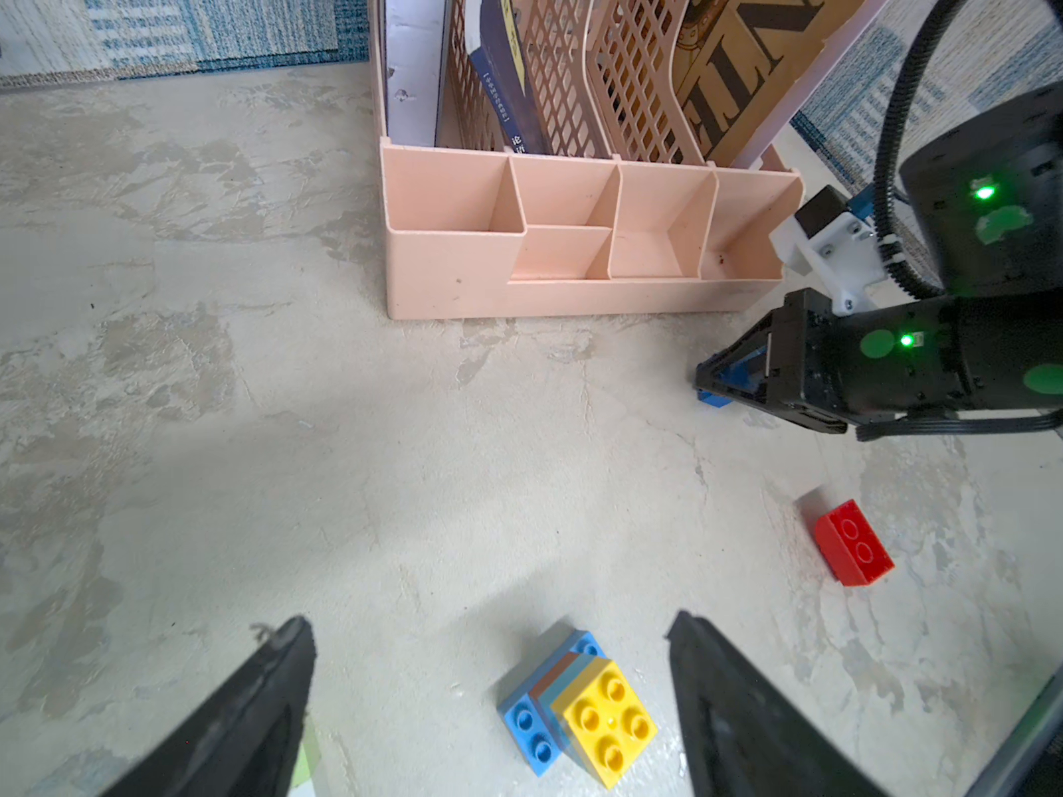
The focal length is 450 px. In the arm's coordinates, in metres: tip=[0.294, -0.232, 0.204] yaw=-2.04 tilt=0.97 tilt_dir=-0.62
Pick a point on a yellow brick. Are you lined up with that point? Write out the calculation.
Yellow brick: at (600, 712)
Where the gripper would land if lowered vertically: (433, 640)
Error right in the image ≈ 0.067 m
Error up in the image ≈ -0.026 m
Image right, in the arm's axes = (cos(yaw), sin(yaw)) = (cos(-2.04), sin(-2.04)) = (-0.452, -0.892)
Image up, in the arm's axes = (-sin(yaw), cos(yaw)) = (0.892, -0.452)
Move = error right × image right + error up × image up = 0.067 × (-0.452, -0.892) + (-0.026) × (0.892, -0.452) = (-0.053, -0.048) m
Target = tip + move = (0.294, -0.232) + (-0.053, -0.048) = (0.241, -0.280) m
Distance to move = √((-0.053)² + (-0.048)²) = 0.072 m
Lined up (within 0.02 m)? 0.072 ≥ 0.02, so no
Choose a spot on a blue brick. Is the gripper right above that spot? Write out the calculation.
Blue brick: at (534, 737)
Where the gripper would land if lowered vertically: (433, 640)
Error right in the image ≈ 0.054 m
Error up in the image ≈ -0.042 m
Image right, in the arm's axes = (cos(yaw), sin(yaw)) = (cos(-2.04), sin(-2.04)) = (-0.452, -0.892)
Image up, in the arm's axes = (-sin(yaw), cos(yaw)) = (0.892, -0.452)
Move = error right × image right + error up × image up = 0.054 × (-0.452, -0.892) + (-0.042) × (0.892, -0.452) = (-0.062, -0.029) m
Target = tip + move = (0.294, -0.232) + (-0.062, -0.029) = (0.232, -0.261) m
Distance to move = √((-0.062)² + (-0.029)²) = 0.068 m
Lined up (within 0.02 m)? 0.068 ≥ 0.02, so no
